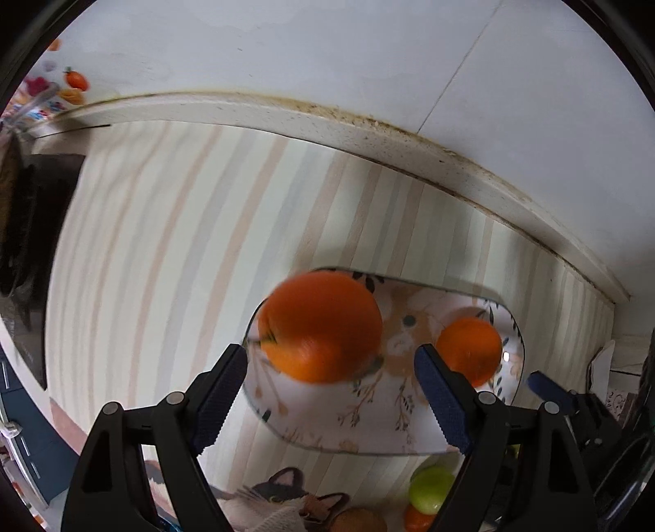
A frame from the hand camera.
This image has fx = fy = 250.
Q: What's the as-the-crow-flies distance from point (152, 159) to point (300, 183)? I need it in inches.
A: About 7.5 in
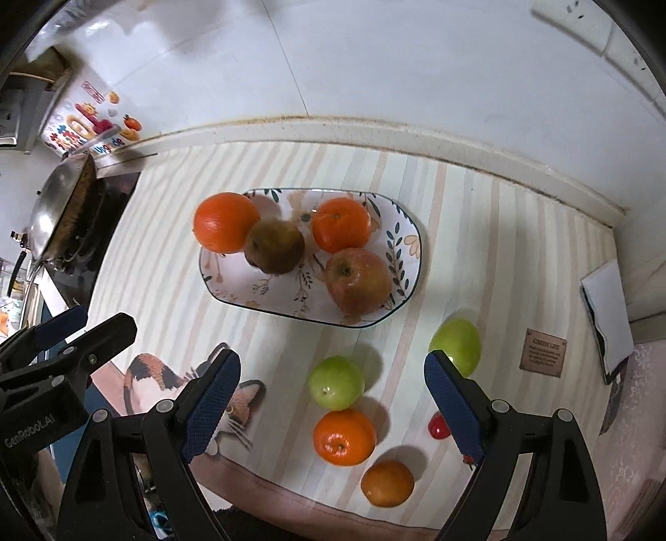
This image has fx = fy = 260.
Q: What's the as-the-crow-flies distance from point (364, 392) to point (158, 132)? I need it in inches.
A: About 25.5 in
